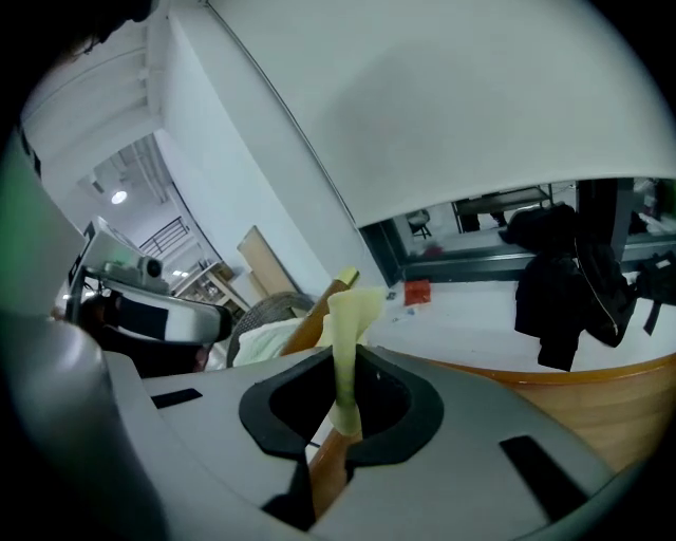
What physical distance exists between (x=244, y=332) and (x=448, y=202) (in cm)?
98.6

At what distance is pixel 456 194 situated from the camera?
0.336 meters

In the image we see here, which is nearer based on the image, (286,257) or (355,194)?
(355,194)

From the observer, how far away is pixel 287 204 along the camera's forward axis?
17.62 inches

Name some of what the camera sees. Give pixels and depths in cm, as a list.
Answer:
- cloth (348, 318): 9.9 cm

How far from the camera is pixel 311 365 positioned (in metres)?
0.076

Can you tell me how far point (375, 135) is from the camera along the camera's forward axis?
357 mm

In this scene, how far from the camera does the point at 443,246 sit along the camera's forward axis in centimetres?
79.8

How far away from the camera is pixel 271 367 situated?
67 mm

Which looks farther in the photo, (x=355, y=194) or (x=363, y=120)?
(x=355, y=194)

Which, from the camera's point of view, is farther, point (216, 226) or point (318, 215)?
point (216, 226)

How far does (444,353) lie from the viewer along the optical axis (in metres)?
0.402

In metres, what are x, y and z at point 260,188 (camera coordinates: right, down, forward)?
(-0.272, -0.261, 0.450)

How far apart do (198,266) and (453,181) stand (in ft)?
21.592

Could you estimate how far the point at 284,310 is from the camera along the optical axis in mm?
749

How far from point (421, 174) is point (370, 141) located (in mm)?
172

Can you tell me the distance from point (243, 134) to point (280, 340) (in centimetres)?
72.7

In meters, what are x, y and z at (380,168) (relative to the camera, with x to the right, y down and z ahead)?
(0.104, -0.291, 0.412)
